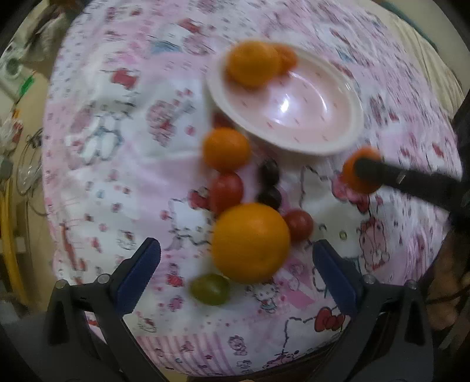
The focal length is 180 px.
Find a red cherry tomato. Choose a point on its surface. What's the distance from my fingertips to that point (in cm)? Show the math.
Where the fingertips would meet: pixel (235, 235), depth: about 13.1 cm
Red cherry tomato: pixel (226, 191), depth: about 14.8 cm
Ahead = object depth - fingertip depth = 14.8 - 13.1 = 1.7 cm
Right of the fingertips: about -0.8 cm
Down from the fingertips: about -3.2 cm
Distance = sqrt(ahead^2 + right^2 + down^2) = sqrt(1.7^2 + (-0.8)^2 + (-3.2)^2) = 3.7 cm
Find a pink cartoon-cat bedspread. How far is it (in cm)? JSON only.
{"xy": [126, 177], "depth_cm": 14.9}
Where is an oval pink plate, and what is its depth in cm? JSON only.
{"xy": [309, 110], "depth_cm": 20.2}
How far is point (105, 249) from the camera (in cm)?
12.8
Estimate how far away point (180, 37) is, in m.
0.195
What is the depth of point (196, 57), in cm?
19.0
